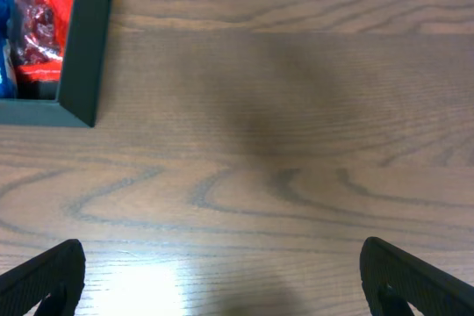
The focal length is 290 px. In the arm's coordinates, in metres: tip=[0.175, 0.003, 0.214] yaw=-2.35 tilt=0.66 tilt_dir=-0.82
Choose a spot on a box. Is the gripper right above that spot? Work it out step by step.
Box: pixel (68, 110)
Where the gripper would land: (212, 235)
Error right in the image ≈ -0.137 m
Error up in the image ≈ 0.116 m
Image right, in the arm's axes = (cos(yaw), sin(yaw)) = (cos(-2.35), sin(-2.35)) = (-0.703, -0.711)
Image up, in the arm's axes = (-sin(yaw), cos(yaw)) = (0.711, -0.703)
Move = error right × image right + error up × image up = -0.137 × (-0.703, -0.711) + 0.116 × (0.711, -0.703) = (0.179, 0.016) m
Goal = tip + move = (0.175, 0.003) + (0.179, 0.016) = (0.354, 0.019) m
Length of the move = √(0.179² + 0.016²) = 0.180 m
Lined up (within 0.02 m)? 0.180 ≥ 0.02, so no
